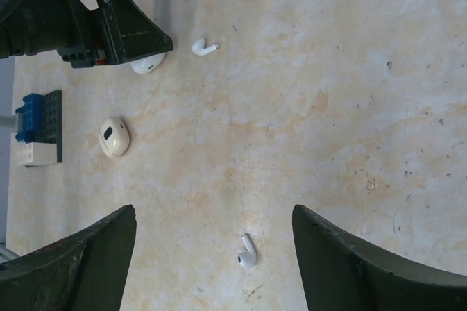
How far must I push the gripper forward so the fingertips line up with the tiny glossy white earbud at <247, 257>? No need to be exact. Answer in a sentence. In the pointing direction, the distance still to close between the jaws and the tiny glossy white earbud at <247, 257> is 4 centimetres.
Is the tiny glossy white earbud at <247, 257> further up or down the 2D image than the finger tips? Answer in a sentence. In the 2D image, the tiny glossy white earbud at <247, 257> appears further down.
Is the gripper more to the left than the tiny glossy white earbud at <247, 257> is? yes
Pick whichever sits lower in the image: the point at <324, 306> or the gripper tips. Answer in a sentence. The point at <324, 306> is lower in the image.
